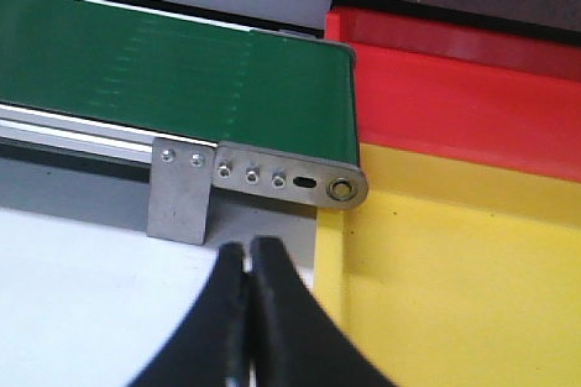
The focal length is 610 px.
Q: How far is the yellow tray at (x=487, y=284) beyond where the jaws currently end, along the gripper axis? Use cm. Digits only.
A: 20.0
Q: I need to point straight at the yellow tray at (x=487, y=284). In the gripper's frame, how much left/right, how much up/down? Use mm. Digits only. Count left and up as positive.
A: -135, -140
